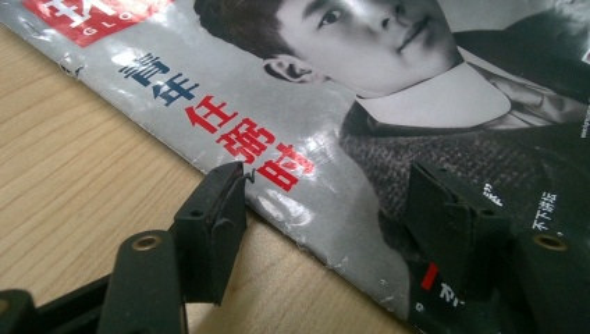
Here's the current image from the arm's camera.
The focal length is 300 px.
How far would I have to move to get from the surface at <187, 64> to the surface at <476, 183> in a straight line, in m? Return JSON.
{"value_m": 0.128}
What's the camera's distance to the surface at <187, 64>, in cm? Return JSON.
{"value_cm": 13.9}
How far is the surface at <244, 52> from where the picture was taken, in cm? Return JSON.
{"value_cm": 14.6}
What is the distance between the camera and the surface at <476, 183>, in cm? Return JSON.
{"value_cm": 9.7}
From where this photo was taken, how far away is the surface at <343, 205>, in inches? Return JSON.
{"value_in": 4.2}
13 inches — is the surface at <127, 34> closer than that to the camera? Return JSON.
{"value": true}
